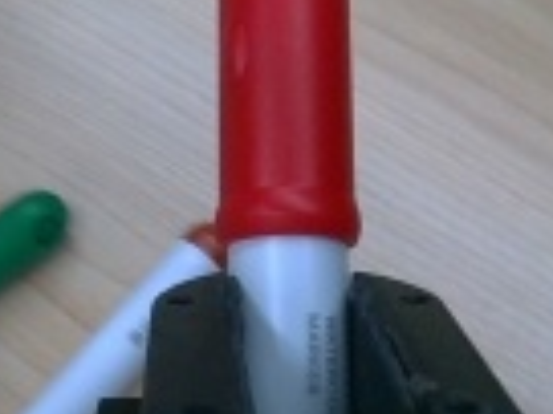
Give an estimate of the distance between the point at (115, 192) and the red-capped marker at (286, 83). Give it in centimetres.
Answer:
Approximately 13.2 centimetres.
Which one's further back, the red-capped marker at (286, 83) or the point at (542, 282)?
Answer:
The point at (542, 282).
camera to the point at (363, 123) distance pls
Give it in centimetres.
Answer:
Approximately 24.3 centimetres.
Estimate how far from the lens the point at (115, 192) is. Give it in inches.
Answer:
Approximately 9.1 inches.
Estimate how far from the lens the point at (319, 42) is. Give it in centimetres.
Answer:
Approximately 11.1 centimetres.
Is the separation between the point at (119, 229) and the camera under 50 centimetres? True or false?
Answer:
True.
